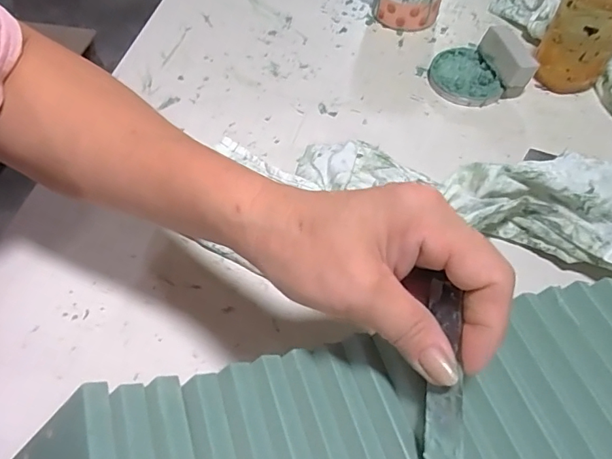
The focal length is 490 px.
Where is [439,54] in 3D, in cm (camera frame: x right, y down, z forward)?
(15.3, -20.1, 55.0)

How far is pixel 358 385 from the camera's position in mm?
240

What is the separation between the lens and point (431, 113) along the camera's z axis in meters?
0.52

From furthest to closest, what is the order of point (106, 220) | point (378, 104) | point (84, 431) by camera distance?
point (378, 104)
point (106, 220)
point (84, 431)

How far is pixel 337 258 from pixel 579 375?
144mm

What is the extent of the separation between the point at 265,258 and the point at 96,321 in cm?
22.0

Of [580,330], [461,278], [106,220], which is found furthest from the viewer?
[106,220]

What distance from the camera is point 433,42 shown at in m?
0.59

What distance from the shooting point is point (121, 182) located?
266 millimetres

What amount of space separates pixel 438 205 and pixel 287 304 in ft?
0.69

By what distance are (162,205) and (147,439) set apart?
11.2cm

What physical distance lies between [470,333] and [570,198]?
0.24 m

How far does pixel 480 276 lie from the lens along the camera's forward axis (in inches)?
7.83

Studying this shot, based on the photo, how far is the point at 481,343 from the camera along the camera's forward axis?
0.20 meters

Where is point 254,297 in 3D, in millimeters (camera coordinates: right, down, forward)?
(-42, 53, 392)

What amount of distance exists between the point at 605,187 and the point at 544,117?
0.516 ft

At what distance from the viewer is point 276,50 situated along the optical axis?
1.874 feet

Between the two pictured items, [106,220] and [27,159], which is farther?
[106,220]

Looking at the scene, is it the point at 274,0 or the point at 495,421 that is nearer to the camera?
the point at 495,421

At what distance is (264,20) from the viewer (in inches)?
23.75

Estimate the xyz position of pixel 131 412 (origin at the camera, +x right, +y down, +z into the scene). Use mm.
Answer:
(-82, 85, 233)

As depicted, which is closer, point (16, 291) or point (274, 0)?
point (16, 291)

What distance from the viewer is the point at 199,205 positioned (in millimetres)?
242
